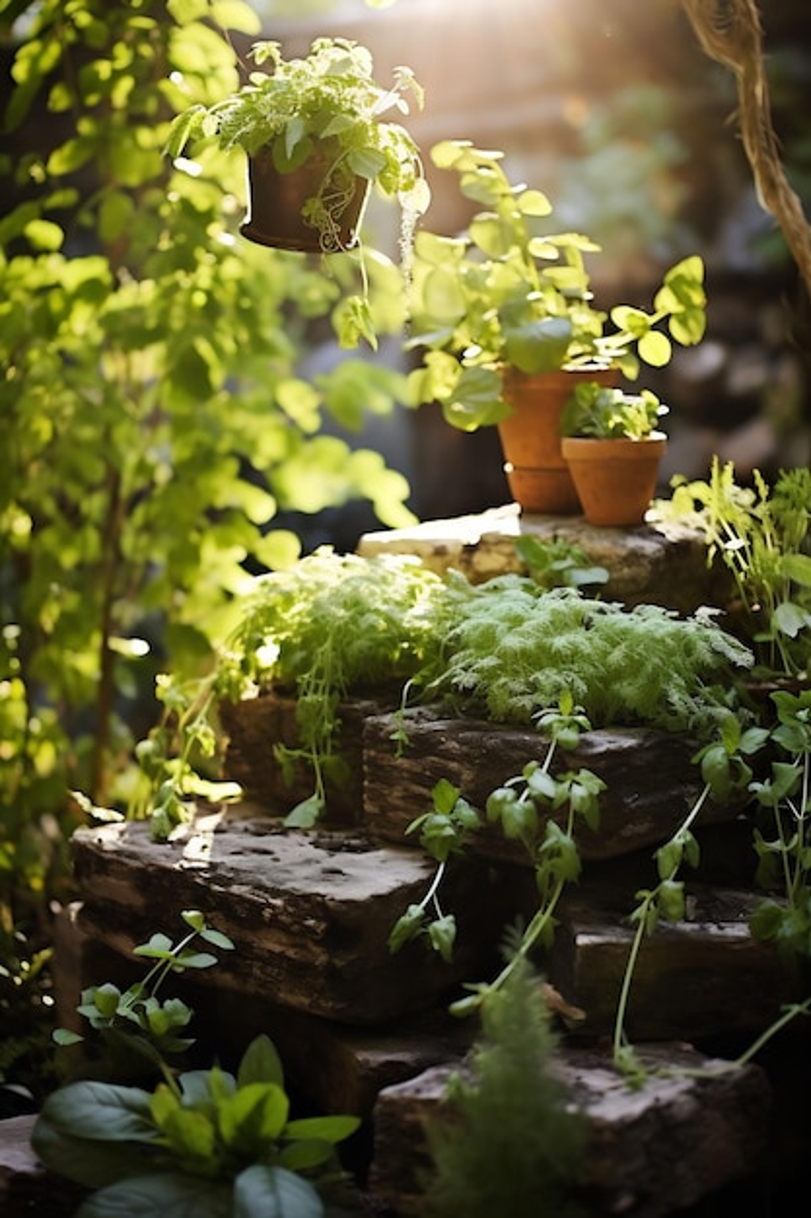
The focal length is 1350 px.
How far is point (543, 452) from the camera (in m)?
3.199
